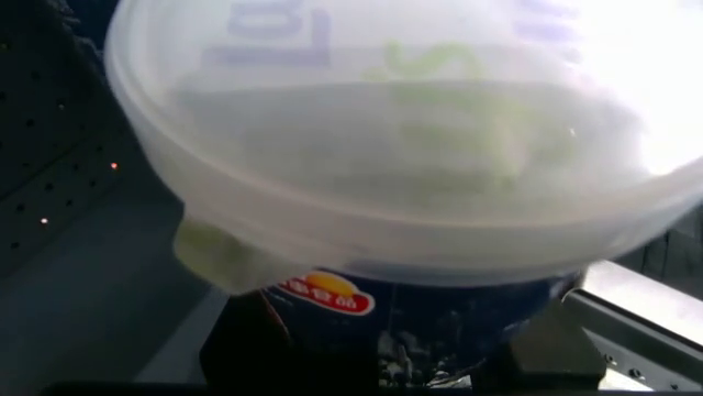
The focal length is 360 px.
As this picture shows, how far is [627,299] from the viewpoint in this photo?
0.393 meters

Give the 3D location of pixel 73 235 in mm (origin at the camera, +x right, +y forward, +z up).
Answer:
(-245, 320, -29)

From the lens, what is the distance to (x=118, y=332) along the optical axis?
0.271m

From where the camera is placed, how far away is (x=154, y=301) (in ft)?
0.933

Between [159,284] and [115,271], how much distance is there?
4.2 cm

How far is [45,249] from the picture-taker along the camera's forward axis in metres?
0.314

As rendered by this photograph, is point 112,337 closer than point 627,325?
Yes

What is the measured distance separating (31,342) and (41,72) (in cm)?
19.9

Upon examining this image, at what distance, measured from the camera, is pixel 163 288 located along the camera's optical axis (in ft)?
0.953

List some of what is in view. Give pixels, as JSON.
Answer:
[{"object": "lid", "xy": [385, 142]}]

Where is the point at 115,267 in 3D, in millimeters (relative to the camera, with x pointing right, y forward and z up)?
(-196, 302, -53)

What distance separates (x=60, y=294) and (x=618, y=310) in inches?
20.75

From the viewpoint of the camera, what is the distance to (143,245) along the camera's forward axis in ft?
1.030

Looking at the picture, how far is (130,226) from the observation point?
0.325 meters

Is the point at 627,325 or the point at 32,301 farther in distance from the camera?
the point at 627,325

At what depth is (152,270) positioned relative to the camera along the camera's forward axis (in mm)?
300

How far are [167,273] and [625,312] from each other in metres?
0.454
